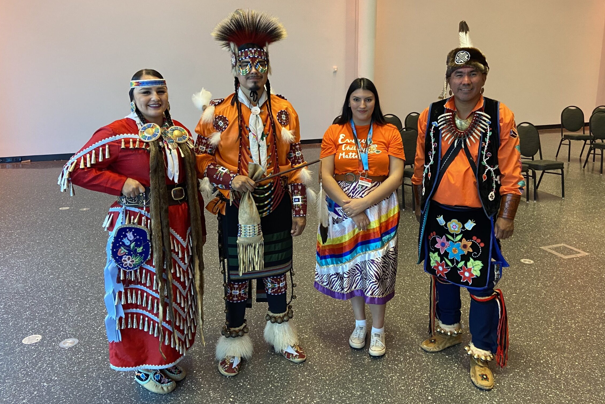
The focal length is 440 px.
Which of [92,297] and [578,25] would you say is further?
[578,25]

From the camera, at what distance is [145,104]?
1.76 metres

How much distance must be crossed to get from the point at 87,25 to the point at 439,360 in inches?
308

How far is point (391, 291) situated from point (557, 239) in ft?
7.81

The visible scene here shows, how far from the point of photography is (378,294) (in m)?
2.12

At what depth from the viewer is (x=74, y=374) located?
2091 mm

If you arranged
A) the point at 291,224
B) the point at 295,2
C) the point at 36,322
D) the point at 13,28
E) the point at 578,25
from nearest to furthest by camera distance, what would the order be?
1. the point at 291,224
2. the point at 36,322
3. the point at 13,28
4. the point at 295,2
5. the point at 578,25

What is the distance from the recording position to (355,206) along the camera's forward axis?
6.56ft

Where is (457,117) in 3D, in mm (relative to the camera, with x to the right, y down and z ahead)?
(671, -364, 1875)

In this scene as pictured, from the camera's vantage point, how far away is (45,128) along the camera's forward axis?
776 centimetres

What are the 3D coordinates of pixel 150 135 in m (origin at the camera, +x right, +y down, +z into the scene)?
(-0.61, -0.26, 1.74)

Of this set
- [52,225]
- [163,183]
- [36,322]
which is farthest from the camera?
[52,225]

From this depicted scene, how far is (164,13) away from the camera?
780 cm

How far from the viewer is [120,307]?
1829mm

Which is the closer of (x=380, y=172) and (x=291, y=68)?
(x=380, y=172)

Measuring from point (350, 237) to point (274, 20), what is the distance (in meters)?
1.05

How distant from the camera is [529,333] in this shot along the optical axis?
235cm

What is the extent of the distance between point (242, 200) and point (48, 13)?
290 inches

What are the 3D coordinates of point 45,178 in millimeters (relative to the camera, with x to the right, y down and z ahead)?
(-3830, -345, 6558)

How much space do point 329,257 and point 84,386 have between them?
1.27m

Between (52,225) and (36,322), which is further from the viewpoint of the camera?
(52,225)

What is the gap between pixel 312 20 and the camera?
8718mm

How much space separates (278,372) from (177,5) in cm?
752
